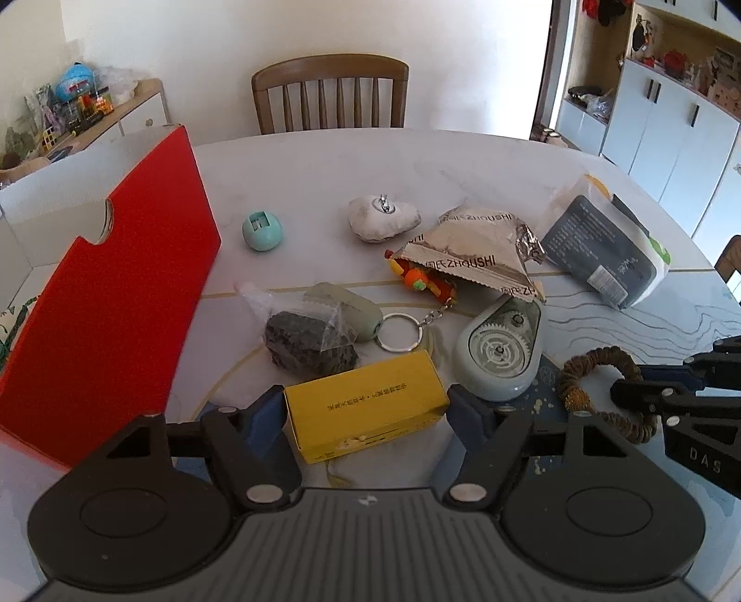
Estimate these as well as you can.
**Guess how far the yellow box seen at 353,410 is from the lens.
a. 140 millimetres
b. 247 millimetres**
a

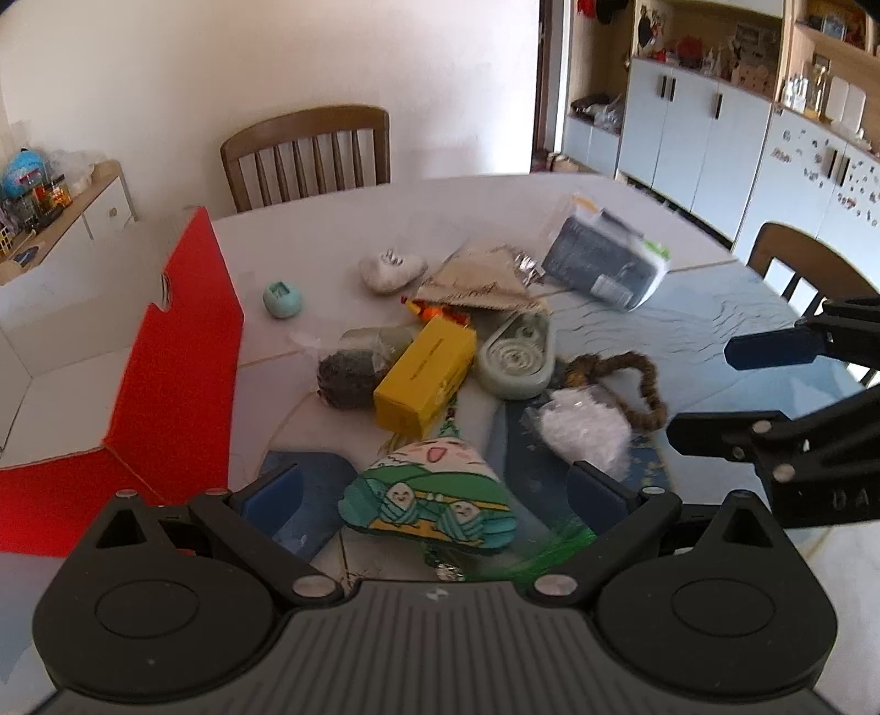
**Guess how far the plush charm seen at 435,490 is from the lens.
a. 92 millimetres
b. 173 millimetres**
b

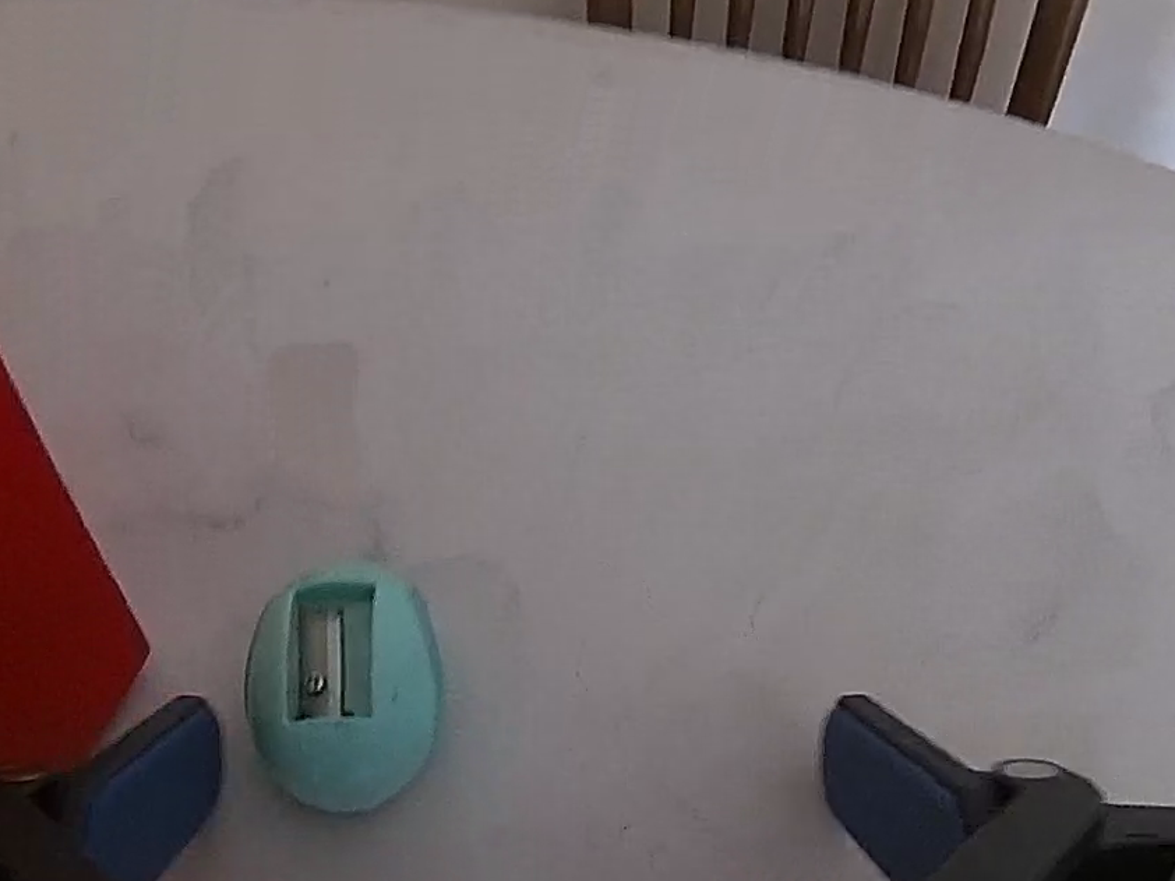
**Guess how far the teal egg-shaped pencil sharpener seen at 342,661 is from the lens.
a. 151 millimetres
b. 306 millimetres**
a

